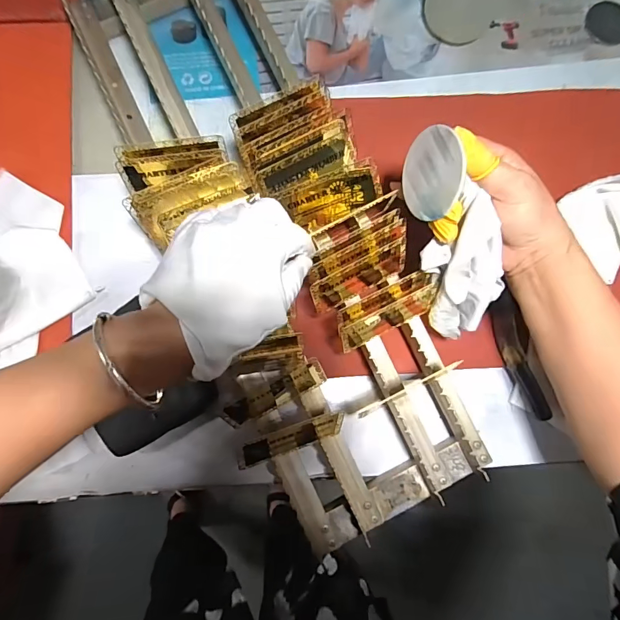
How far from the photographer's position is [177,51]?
42.4 centimetres

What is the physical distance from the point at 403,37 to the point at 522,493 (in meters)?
1.191

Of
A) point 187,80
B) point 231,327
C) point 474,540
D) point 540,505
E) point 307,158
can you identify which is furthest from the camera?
point 474,540

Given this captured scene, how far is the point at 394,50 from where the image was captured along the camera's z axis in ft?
1.432

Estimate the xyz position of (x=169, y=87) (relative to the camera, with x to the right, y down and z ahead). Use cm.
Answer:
(-13.6, -21.5, 39.6)

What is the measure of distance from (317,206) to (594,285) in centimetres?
21.2

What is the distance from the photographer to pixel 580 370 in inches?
10.95

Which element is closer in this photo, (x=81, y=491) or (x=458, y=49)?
(x=81, y=491)

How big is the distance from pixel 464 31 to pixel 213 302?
0.425m

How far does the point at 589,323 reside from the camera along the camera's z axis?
0.900 feet

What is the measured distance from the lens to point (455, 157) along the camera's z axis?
26.3 centimetres

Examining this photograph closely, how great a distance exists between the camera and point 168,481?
37.2 centimetres

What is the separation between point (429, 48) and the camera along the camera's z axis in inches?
17.29

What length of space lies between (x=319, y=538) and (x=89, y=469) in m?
0.216

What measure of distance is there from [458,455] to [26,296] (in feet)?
1.367

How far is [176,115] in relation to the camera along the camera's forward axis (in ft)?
1.282

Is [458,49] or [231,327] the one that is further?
[458,49]

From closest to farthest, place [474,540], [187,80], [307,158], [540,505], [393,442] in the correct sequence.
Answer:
[307,158]
[393,442]
[187,80]
[540,505]
[474,540]

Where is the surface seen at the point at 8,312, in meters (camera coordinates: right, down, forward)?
(-0.272, 0.002, 0.368)

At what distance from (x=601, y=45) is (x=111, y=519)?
4.993ft

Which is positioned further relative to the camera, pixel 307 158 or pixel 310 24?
pixel 310 24

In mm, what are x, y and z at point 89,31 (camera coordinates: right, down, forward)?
(-213, -269, 395)

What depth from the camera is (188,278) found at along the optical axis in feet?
0.732
